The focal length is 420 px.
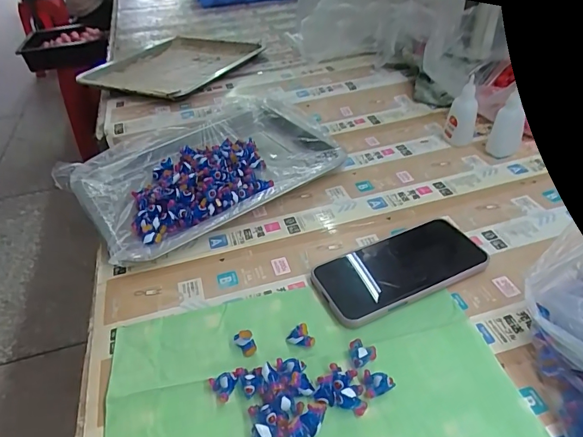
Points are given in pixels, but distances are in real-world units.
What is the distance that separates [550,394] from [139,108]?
0.689m

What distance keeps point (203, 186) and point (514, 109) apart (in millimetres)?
405

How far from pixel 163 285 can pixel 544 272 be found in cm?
34.4

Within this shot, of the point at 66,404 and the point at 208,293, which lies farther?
the point at 66,404

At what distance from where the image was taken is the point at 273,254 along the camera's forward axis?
1.455 ft

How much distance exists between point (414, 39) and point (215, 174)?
0.484m

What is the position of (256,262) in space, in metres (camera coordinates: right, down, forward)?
(-0.036, 0.045, 0.435)

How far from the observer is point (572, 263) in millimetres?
364

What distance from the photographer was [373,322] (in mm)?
365

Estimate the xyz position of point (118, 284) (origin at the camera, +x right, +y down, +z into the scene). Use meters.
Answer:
(-0.176, 0.067, 0.423)

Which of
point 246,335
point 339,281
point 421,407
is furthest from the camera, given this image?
point 339,281

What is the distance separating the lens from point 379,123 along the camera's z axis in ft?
2.180

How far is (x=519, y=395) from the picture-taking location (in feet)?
1.038

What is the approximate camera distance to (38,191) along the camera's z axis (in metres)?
2.137

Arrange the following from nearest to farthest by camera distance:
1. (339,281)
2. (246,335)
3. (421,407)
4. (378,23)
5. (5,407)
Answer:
(421,407), (246,335), (339,281), (378,23), (5,407)

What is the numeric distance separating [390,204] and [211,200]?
8.23 inches

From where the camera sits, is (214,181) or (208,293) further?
(214,181)

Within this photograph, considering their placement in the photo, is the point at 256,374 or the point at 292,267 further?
the point at 292,267

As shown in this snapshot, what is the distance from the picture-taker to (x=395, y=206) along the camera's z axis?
1.639ft

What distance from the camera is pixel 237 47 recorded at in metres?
0.975

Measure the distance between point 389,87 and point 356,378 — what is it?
0.546 m

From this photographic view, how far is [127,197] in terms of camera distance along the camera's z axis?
1.707 feet

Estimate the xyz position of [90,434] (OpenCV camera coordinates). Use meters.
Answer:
(-0.149, 0.160, 0.310)
